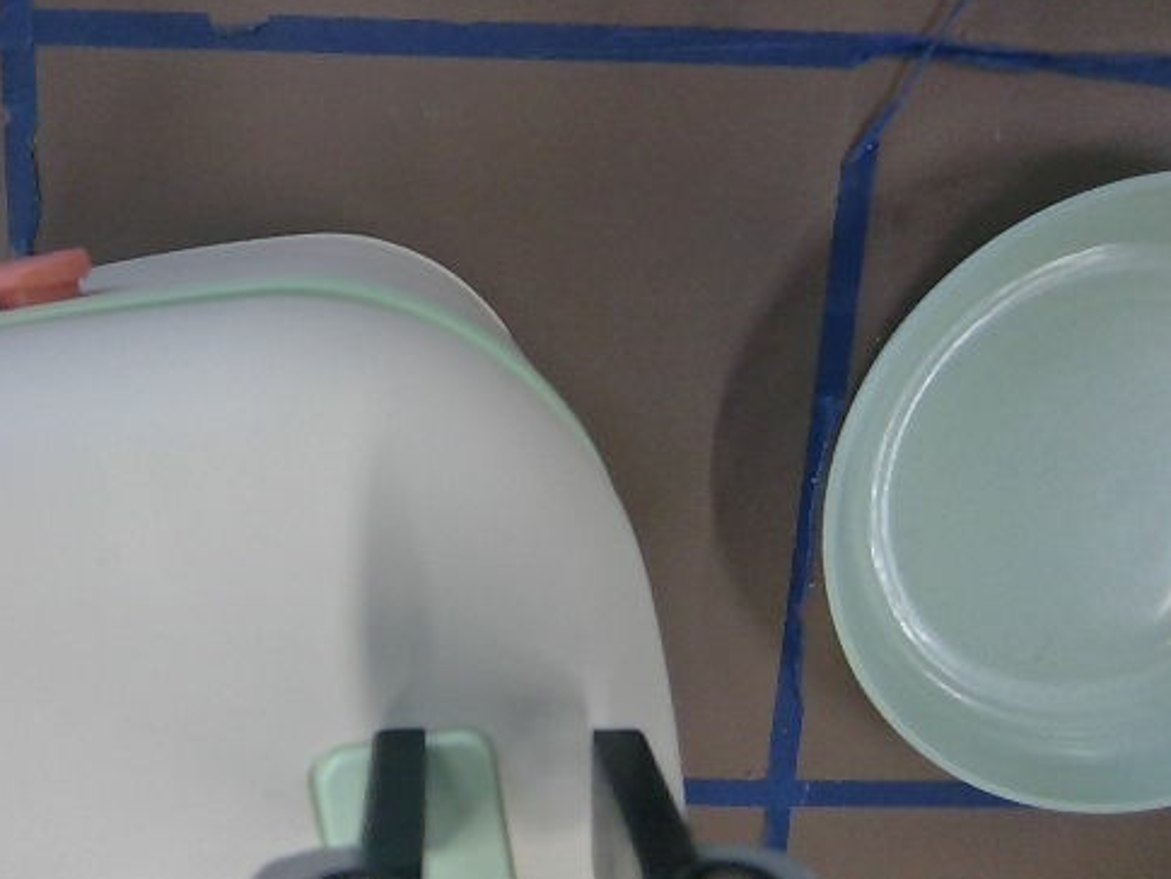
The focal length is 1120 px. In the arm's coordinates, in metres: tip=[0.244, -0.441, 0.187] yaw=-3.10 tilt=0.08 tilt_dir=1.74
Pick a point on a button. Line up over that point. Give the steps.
Button: pixel (469, 848)
Going straight down, the gripper lands at: (505, 773)
Offset right in the picture: about -0.005 m
Offset up in the picture: about -0.011 m
Picture right, in the arm's axes = (cos(yaw), sin(yaw)) = (cos(-3.10), sin(-3.10)) = (-0.999, -0.042)
Picture up, in the arm's axes = (-sin(yaw), cos(yaw)) = (0.042, -0.999)
Move = offset right * picture right + offset up * picture up = -0.005 * (-0.999, -0.042) + (-0.011) * (0.042, -0.999) = (0.005, 0.011) m
Goal = tip + move = (0.244, -0.441) + (0.005, 0.011) = (0.249, -0.430) m
Distance to move = sqrt(0.005^2 + 0.011^2) = 0.012 m
Lined up already (within 0.02 m)? 0.012 < 0.02, so yes
